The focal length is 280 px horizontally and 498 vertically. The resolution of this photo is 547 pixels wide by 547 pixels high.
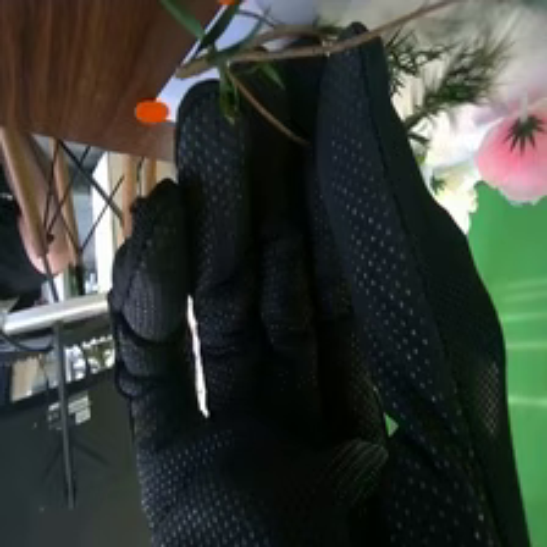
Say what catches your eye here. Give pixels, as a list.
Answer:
- brown stem [274, 52]
- pale flower [457, 196]

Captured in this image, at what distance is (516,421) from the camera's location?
106.9cm
